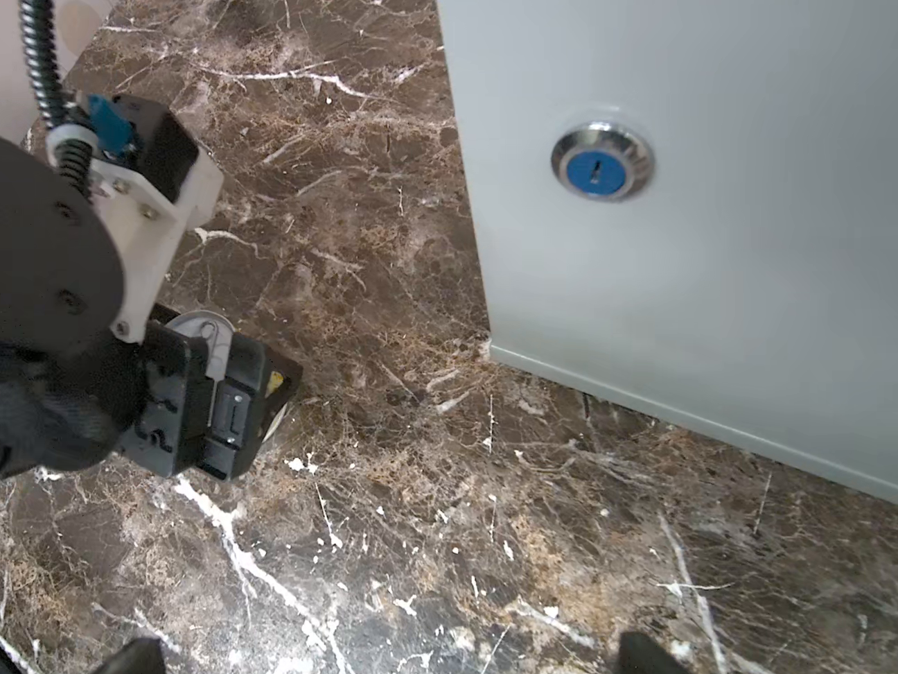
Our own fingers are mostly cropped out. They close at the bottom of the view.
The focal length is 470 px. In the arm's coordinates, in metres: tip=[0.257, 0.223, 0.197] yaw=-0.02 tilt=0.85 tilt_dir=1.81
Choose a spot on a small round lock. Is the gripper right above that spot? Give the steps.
Small round lock: pixel (599, 157)
Where the gripper would land: (478, 602)
Error right in the image ≈ 0.058 m
Error up in the image ≈ 0.111 m
Image right, in the arm's axes = (cos(yaw), sin(yaw)) = (cos(-0.02), sin(-0.02)) = (1.000, -0.020)
Image up, in the arm's axes = (-sin(yaw), cos(yaw)) = (0.020, 1.000)
Move = error right × image right + error up × image up = 0.058 × (1.000, -0.020) + 0.111 × (0.020, 1.000) = (0.060, 0.110) m
New position = tip + move = (0.257, 0.223) + (0.060, 0.110) = (0.317, 0.333) m
Length of the move = √(0.060² + 0.110²) = 0.125 m
Lined up (within 0.02 m)? 0.125 ≥ 0.02, so no
